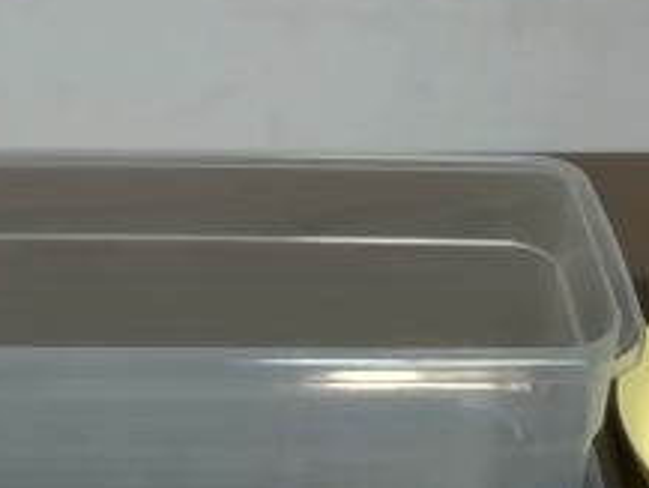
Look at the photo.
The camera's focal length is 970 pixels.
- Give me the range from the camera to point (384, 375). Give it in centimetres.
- 24.0 centimetres
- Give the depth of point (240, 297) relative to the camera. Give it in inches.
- 15.0 inches
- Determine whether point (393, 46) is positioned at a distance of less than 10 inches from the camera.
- no
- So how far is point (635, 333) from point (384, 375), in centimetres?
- 6.6 centimetres
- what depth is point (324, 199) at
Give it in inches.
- 14.0 inches
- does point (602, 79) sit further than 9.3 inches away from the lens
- yes
